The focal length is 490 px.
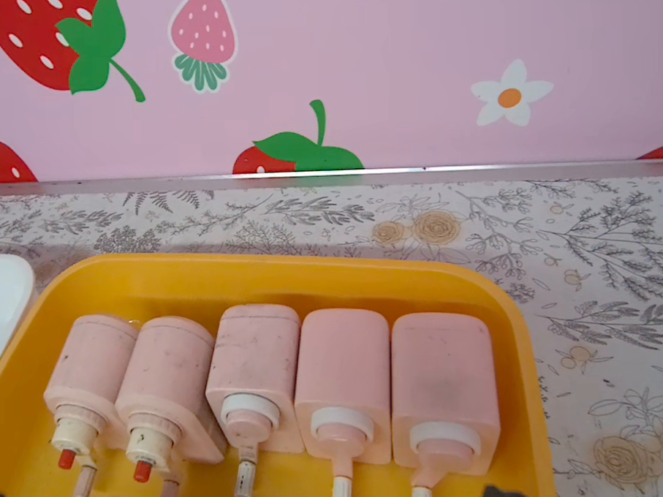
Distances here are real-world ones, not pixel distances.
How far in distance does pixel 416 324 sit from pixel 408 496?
10.3 centimetres

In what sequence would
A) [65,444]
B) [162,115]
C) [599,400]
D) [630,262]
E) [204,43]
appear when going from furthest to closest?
[162,115] > [204,43] > [630,262] > [599,400] > [65,444]

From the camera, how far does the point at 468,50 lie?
44.8cm

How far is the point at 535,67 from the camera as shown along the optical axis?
17.91 inches

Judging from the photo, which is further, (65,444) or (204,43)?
(204,43)

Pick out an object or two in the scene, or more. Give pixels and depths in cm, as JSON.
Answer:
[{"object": "orange storage box", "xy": [520, 347], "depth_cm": 29.7}]

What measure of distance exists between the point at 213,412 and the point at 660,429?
271 millimetres

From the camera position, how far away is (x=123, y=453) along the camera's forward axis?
0.35m

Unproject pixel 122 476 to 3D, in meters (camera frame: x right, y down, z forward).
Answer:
(-0.153, 0.156, 0.338)

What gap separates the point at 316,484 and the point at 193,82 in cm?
37.0

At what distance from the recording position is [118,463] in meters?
0.34

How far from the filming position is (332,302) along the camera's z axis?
1.219 feet

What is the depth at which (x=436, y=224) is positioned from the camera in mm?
463

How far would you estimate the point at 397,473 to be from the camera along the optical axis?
328 mm

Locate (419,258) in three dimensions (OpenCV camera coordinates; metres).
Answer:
(0.070, 0.008, 0.440)

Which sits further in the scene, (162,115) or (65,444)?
(162,115)

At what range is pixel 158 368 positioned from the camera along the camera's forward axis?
0.29 metres

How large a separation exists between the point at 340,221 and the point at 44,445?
311mm
